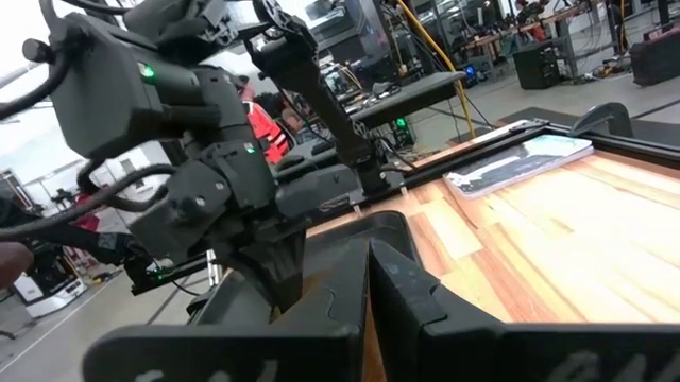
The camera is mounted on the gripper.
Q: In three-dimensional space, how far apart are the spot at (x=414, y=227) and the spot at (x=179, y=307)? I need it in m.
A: Approx. 2.82 metres.
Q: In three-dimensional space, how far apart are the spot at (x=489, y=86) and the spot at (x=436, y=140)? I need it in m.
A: Approx. 2.27 metres.
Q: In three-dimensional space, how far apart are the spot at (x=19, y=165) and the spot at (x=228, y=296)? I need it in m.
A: Approx. 4.67 metres.
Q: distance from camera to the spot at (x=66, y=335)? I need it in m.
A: Approx. 3.24 metres.
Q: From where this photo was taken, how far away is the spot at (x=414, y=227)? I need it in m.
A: Approx. 0.56 metres.
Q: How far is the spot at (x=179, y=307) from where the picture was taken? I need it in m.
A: Approx. 2.82 metres.
